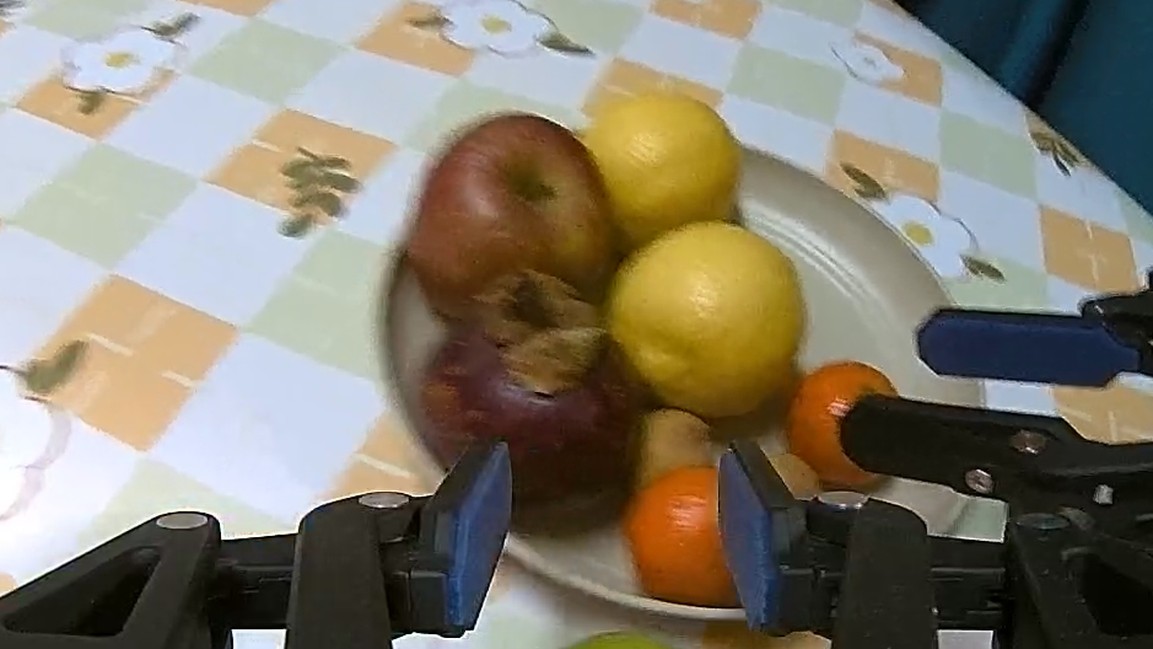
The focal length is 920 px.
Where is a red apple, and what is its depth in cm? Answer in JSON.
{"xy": [515, 196], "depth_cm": 26.4}
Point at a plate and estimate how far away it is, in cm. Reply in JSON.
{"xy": [869, 290], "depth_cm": 33.2}
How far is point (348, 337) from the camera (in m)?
0.288
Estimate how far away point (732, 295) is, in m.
0.252
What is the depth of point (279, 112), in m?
0.364
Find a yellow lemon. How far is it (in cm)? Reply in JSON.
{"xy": [705, 312], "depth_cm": 24.9}
